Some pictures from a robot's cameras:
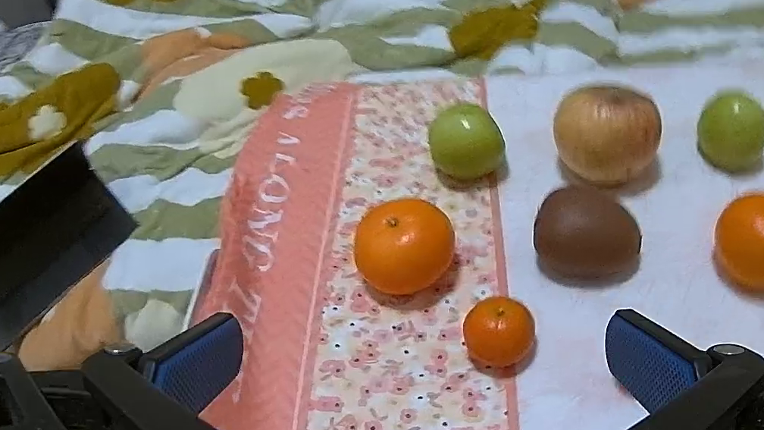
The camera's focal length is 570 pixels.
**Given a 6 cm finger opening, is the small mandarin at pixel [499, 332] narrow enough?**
yep

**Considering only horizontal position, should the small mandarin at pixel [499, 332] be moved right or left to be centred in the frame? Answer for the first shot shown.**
left

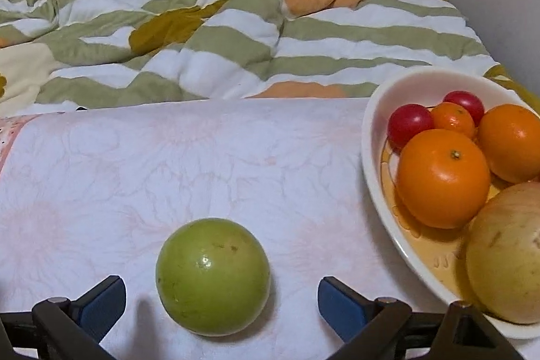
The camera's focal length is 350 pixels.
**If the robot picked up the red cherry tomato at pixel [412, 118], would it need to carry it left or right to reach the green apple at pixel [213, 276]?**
left

